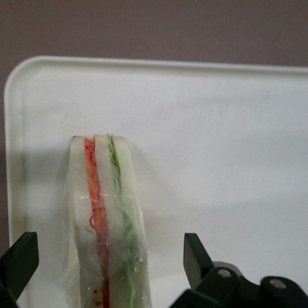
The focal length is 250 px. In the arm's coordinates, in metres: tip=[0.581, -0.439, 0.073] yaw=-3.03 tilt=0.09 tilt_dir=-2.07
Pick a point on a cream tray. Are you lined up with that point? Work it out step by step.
Cream tray: at (232, 147)
Spot straight below the gripper: (112, 237)
Gap right in the image ≈ 0.111 m
Gap up in the image ≈ 0.054 m
Image right, in the arm's axes = (cos(yaw), sin(yaw)) = (cos(-3.03), sin(-3.03)) = (-0.994, -0.111)
Image up, in the arm's axes = (-sin(yaw), cos(yaw)) = (0.111, -0.994)
Move = gap right × image right + gap up × image up = 0.111 × (-0.994, -0.111) + 0.054 × (0.111, -0.994) = (-0.104, -0.066) m
New position = tip + move = (0.581, -0.439) + (-0.104, -0.066) = (0.477, -0.505) m
Distance to move = √((-0.104)² + (-0.066)²) = 0.123 m
Lined up (within 0.02 m)? 0.123 ≥ 0.02, so no
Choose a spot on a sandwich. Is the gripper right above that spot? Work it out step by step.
Sandwich: at (107, 219)
Spot straight below the gripper: (112, 237)
Gap right in the image ≈ -0.002 m
Gap up in the image ≈ 0.016 m
Image right, in the arm's axes = (cos(yaw), sin(yaw)) = (cos(-3.03), sin(-3.03)) = (-0.994, -0.111)
Image up, in the arm's axes = (-sin(yaw), cos(yaw)) = (0.111, -0.994)
Move = gap right × image right + gap up × image up = -0.002 × (-0.994, -0.111) + 0.016 × (0.111, -0.994) = (0.004, -0.016) m
New position = tip + move = (0.581, -0.439) + (0.004, -0.016) = (0.585, -0.455) m
Distance to move = √(0.004² + (-0.016)²) = 0.016 m
Lined up (within 0.02 m)? 0.016 < 0.02, so yes
